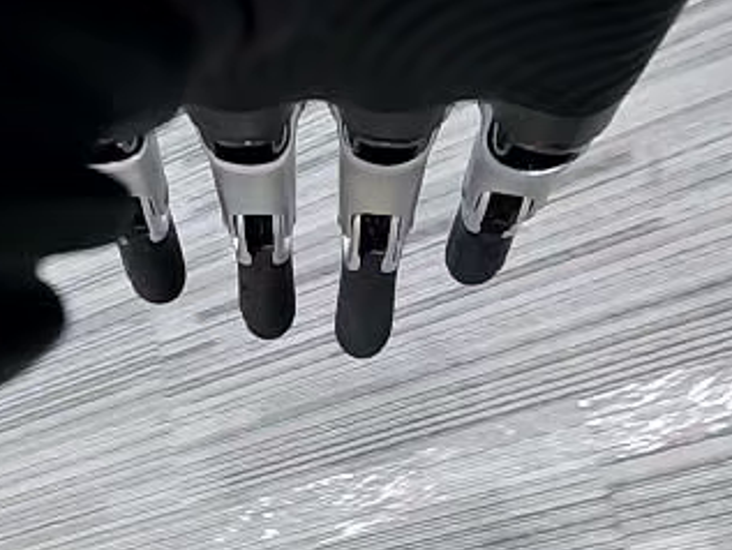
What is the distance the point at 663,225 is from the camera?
588 mm

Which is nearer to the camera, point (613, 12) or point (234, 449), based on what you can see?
point (613, 12)

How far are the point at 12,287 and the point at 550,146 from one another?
9.4cm

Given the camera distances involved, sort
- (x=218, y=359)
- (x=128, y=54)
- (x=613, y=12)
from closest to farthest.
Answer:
(x=128, y=54), (x=613, y=12), (x=218, y=359)

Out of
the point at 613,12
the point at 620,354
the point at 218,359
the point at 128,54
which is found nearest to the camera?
the point at 128,54

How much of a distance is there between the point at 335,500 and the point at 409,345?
0.152 m

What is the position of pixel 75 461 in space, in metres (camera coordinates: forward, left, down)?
(0.699, 0.307, 0.195)

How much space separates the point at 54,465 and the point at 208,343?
223 mm

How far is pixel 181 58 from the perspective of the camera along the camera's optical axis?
5.3 centimetres

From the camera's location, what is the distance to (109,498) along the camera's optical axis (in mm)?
671

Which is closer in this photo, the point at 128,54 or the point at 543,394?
the point at 128,54

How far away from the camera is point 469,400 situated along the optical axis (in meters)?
0.588

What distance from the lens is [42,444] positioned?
0.719 meters

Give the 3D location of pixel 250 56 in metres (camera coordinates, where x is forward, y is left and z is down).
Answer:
(0.067, 0.011, -0.020)

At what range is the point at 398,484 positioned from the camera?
0.585m

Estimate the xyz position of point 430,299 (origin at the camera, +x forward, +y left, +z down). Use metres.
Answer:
(0.627, -0.056, 0.022)

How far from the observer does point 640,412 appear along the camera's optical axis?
54.9cm

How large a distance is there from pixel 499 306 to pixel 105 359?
1.360ft

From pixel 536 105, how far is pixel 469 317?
53.1 centimetres

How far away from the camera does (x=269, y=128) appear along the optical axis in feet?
0.363

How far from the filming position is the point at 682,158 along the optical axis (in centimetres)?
60.1
